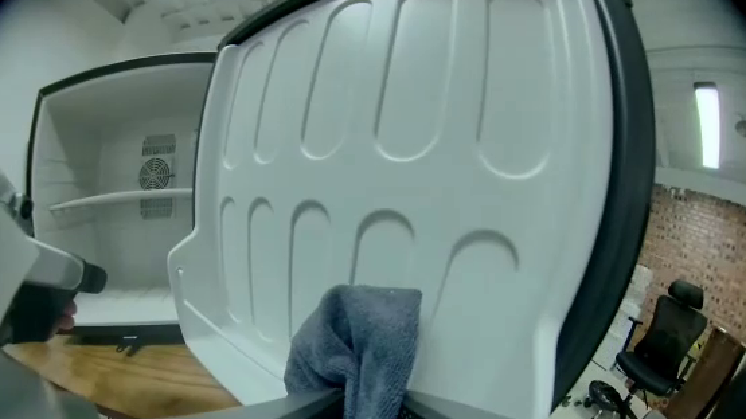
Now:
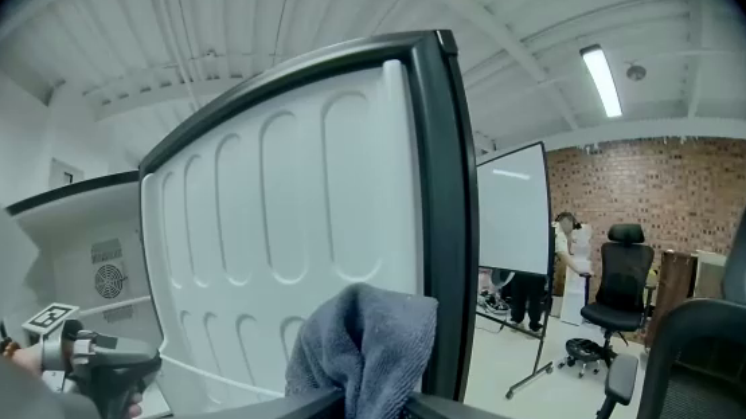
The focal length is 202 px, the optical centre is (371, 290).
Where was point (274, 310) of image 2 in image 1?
[360, 200]
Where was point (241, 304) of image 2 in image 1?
[311, 187]
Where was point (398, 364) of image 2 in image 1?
moved
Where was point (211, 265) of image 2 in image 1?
[284, 135]
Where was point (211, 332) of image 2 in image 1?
[255, 226]
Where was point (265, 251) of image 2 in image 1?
[373, 117]
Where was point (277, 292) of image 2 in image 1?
[374, 172]
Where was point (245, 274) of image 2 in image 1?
[331, 146]
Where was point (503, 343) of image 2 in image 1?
hidden
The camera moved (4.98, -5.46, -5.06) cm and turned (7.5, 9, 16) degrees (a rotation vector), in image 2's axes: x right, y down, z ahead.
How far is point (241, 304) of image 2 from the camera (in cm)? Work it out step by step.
Match in image 1: (311, 187)
Lens distortion: too large to triangulate
Depth ≈ 18.5 cm
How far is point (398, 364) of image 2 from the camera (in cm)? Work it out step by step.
Match in image 1: it moved, so can't triangulate
Depth ≈ 8.2 cm
